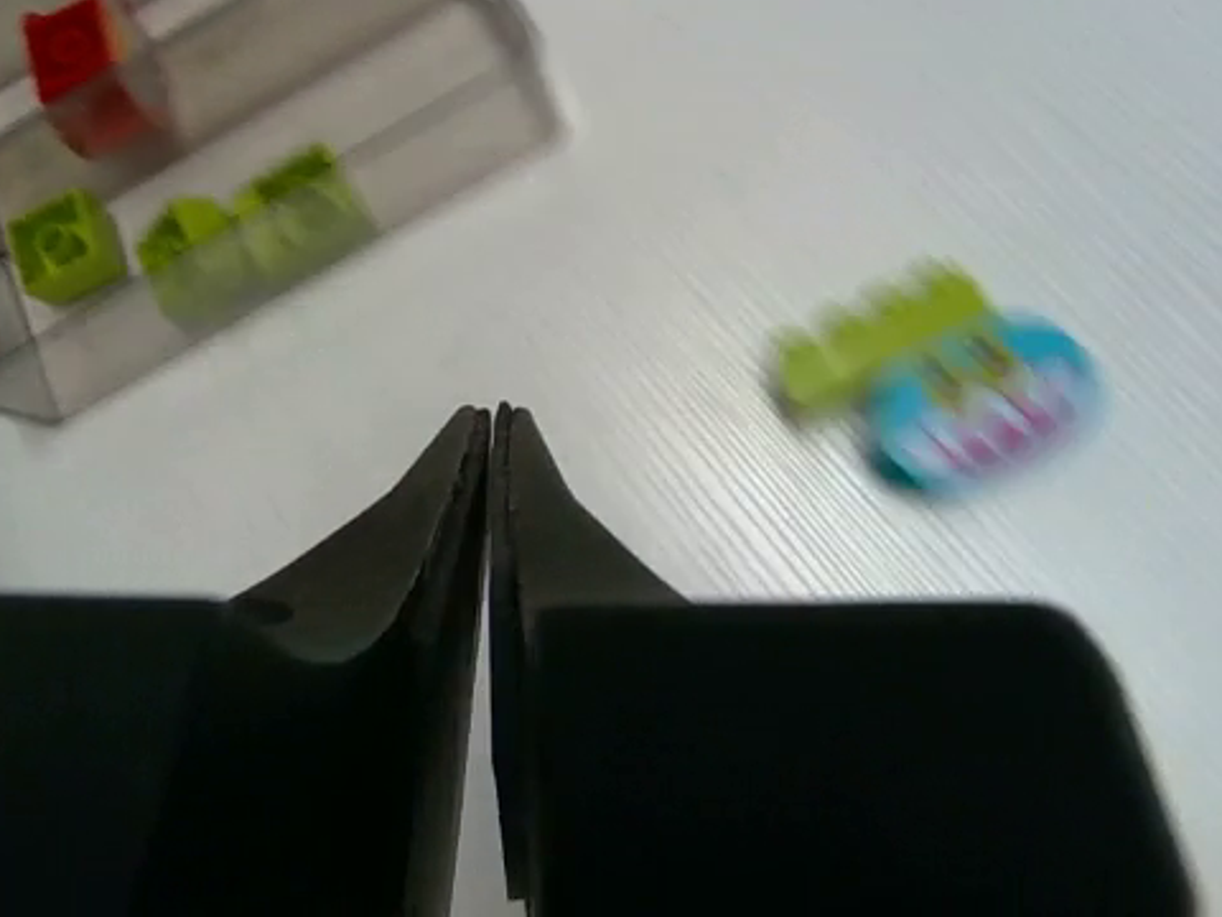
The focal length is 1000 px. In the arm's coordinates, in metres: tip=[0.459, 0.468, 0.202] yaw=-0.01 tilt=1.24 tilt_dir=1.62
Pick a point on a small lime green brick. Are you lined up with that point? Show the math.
Small lime green brick: at (67, 243)
Going straight down, the gripper lands at: (610, 570)
Gap right in the picture ≈ -0.201 m
Gap up in the picture ≈ 0.119 m
Picture right, in the arm's axes = (cos(yaw), sin(yaw)) = (cos(-0.01), sin(-0.01)) = (1.000, -0.010)
Picture up, in the arm's axes = (-sin(yaw), cos(yaw)) = (0.010, 1.000)
Move = gap right * picture right + gap up * picture up = -0.201 * (1.000, -0.010) + 0.119 * (0.010, 1.000) = (-0.200, 0.121) m
Target = tip + move = (0.459, 0.468) + (-0.200, 0.121) = (0.259, 0.589) m
Length of the move = sqrt((-0.200)^2 + 0.121^2) = 0.234 m
Lined up (within 0.02 m)? 0.234 >= 0.02, so no
